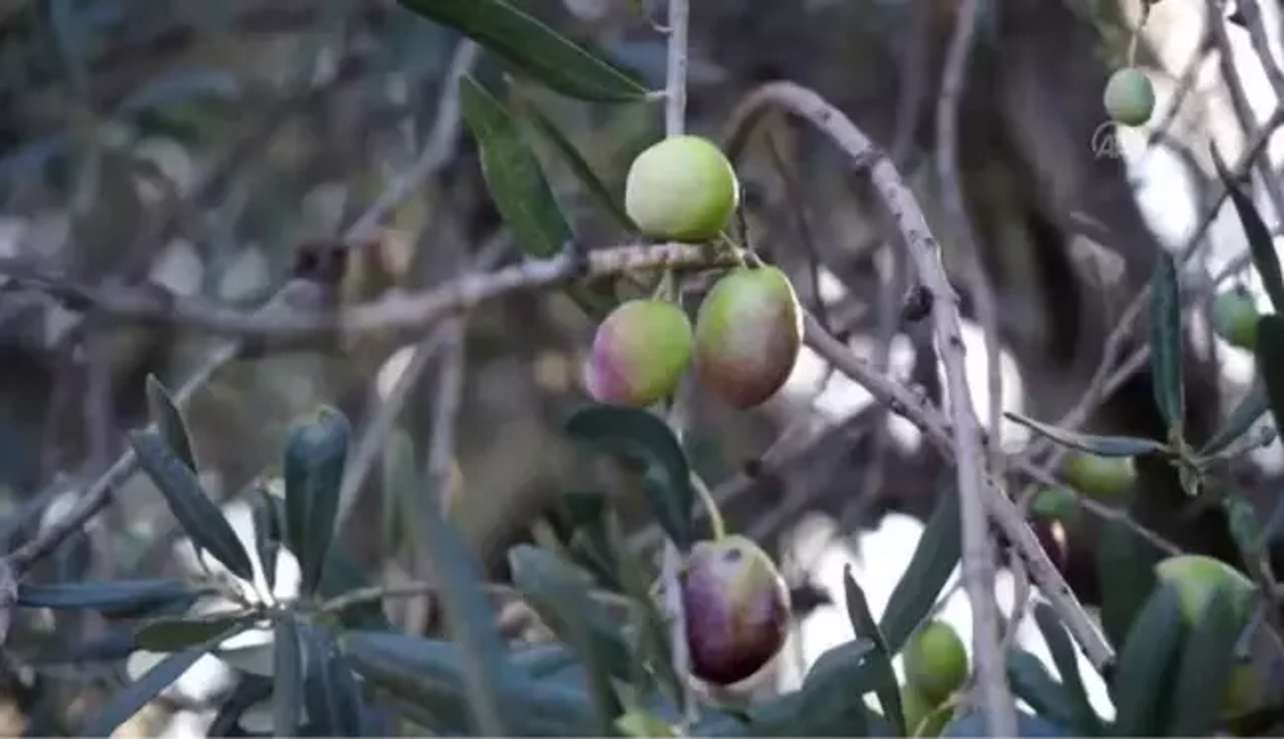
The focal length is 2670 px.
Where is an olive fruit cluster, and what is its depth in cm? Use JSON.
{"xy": [726, 316], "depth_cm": 39.6}
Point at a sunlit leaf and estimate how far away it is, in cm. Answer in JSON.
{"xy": [187, 631], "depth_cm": 42.6}
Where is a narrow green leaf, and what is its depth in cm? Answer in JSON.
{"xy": [524, 189], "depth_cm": 44.2}
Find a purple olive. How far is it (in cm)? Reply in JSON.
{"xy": [734, 609], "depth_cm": 39.4}
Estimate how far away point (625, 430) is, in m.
0.376
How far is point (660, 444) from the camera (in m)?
0.377
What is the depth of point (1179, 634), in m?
0.376
